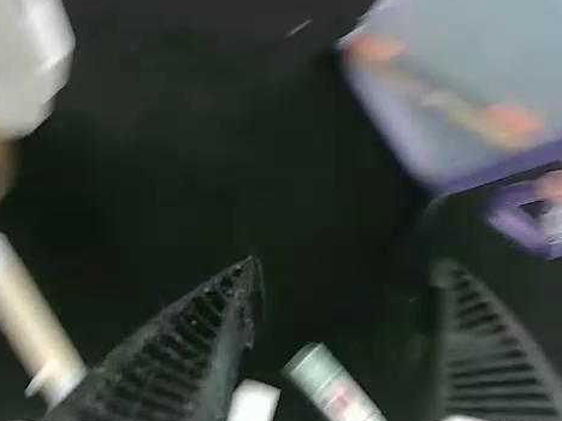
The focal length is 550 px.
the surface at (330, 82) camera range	34.5 centimeters
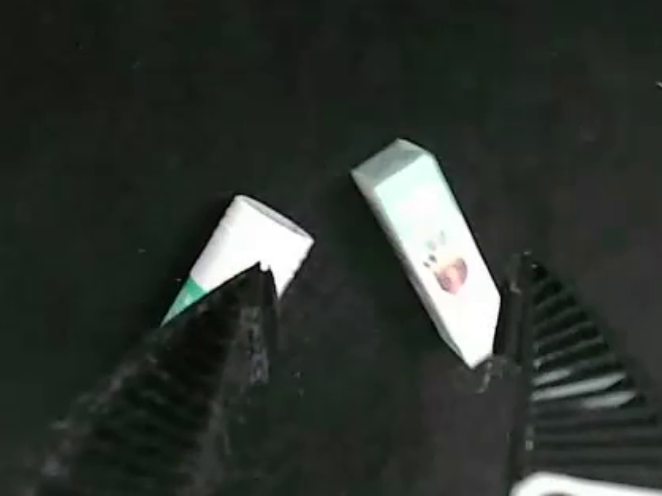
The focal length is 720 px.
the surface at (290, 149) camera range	17.1 centimeters
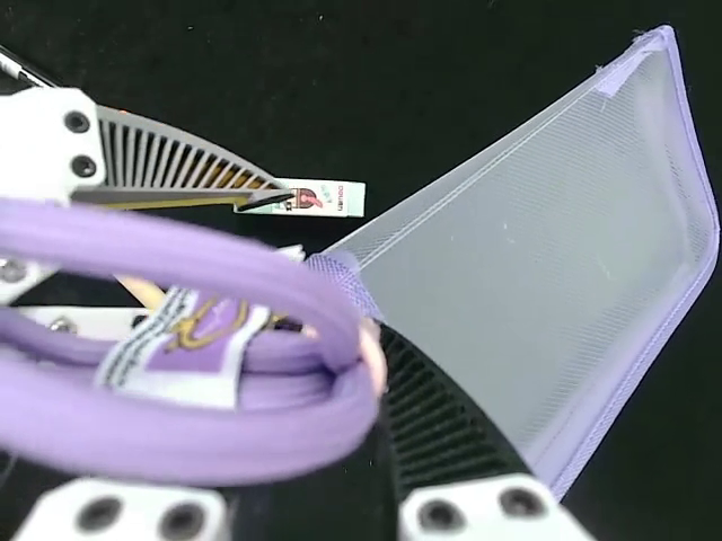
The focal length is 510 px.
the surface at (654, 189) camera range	22.2 centimeters
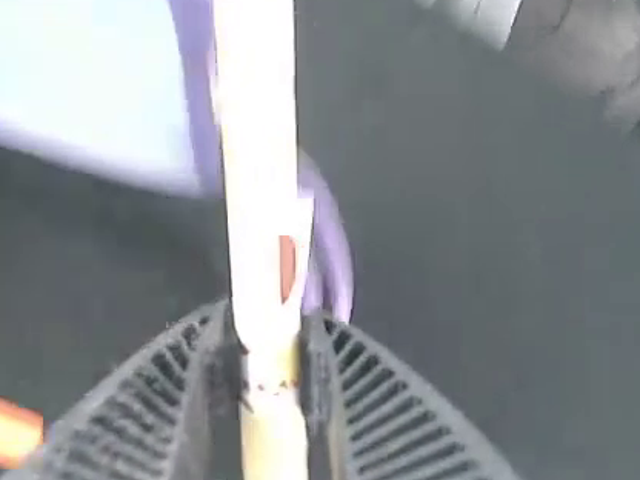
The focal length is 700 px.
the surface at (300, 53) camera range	40.1 centimeters
